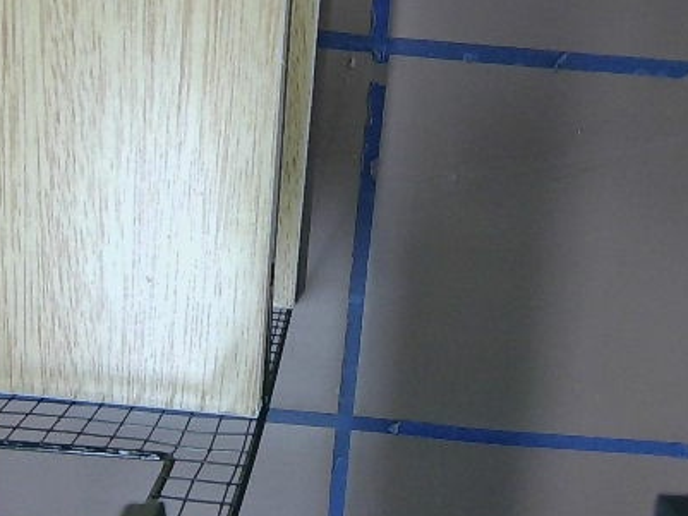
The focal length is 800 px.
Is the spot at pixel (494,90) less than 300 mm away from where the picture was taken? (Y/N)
N.
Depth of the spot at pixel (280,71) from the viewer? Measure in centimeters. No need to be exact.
Maybe 35 cm.
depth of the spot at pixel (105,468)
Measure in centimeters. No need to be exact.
Estimated at 53 cm.
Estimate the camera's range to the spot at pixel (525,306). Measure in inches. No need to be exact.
19 in from the camera.
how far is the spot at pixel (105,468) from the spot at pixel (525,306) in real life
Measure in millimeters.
That's roughly 293 mm.
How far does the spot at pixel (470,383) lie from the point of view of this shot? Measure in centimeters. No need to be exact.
I'd say 51 cm.
